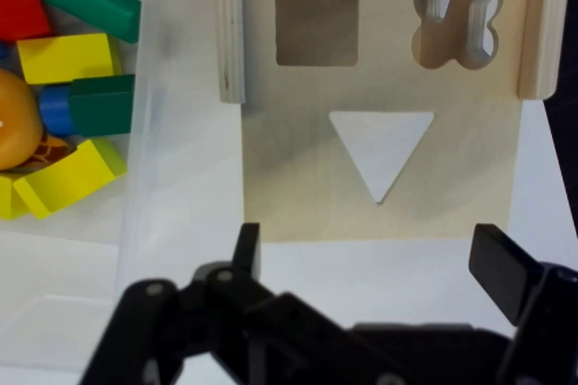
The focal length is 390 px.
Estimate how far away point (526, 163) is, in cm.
31.2
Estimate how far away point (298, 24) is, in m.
0.163
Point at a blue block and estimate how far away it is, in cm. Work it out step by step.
Position in the image: (53, 100)
Edge pixels: (53, 86), (59, 135)
Span in pixels = sqrt((59 - 53)^2 + (135 - 86)^2) = 49 px
True span ≈ 3.2 cm
Depth = focal length * true span / span in pixels = 390 * 3.2 / 49 = 25.5 cm
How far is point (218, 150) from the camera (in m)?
0.287
